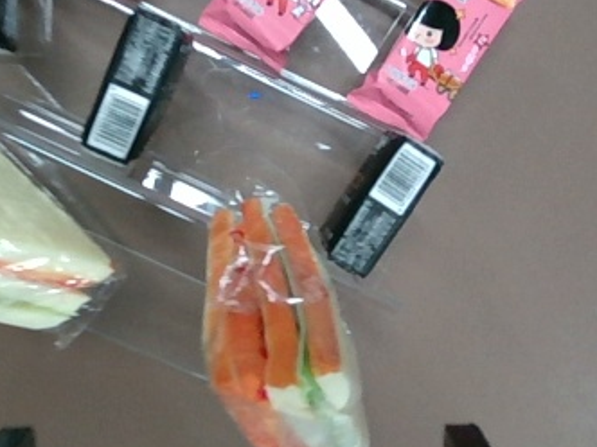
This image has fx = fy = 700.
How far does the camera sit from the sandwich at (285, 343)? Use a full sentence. The sandwich at (285, 343) is at a depth of 25.8 cm.
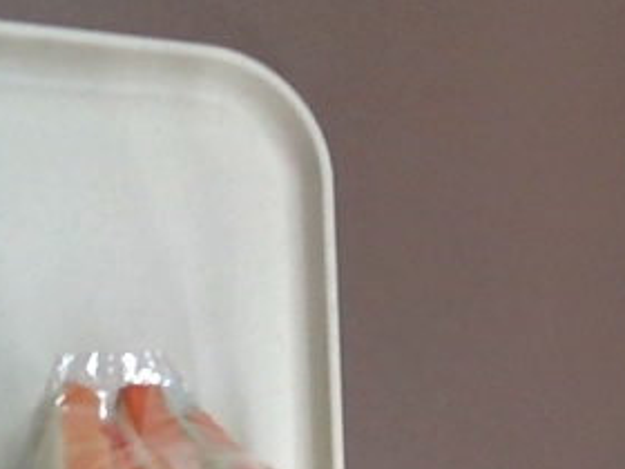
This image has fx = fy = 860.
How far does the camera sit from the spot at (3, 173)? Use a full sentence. The spot at (3, 173) is at a depth of 21.3 cm.
